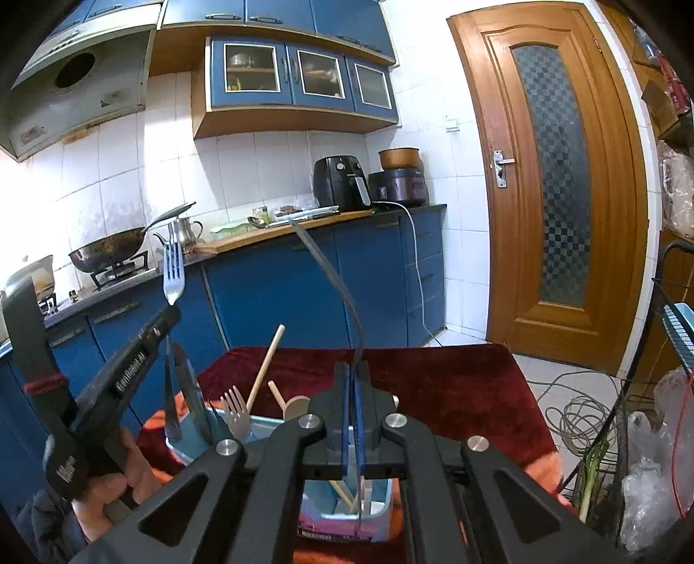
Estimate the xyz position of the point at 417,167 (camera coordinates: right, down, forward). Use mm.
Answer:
(372, -715, 1258)

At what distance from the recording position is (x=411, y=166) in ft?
4.072

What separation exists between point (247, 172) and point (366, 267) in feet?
2.473

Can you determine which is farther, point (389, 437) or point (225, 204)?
point (225, 204)

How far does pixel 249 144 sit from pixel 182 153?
344 mm

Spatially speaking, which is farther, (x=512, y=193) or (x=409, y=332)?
(x=409, y=332)

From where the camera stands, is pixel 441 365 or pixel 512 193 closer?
pixel 441 365

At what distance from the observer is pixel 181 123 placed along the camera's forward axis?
844mm

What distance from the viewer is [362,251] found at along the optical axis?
3.419 ft

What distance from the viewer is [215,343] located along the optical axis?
0.716m

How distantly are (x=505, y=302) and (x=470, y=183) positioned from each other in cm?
64.3

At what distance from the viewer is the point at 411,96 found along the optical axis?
3.866 feet

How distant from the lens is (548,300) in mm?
1029

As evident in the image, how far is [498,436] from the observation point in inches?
9.61

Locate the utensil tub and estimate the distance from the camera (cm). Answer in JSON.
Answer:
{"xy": [347, 516], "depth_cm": 14.3}

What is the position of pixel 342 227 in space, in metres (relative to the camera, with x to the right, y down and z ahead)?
(-0.019, -0.272, 0.952)

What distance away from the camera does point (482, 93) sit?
83.5 cm

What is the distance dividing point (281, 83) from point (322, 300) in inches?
37.44
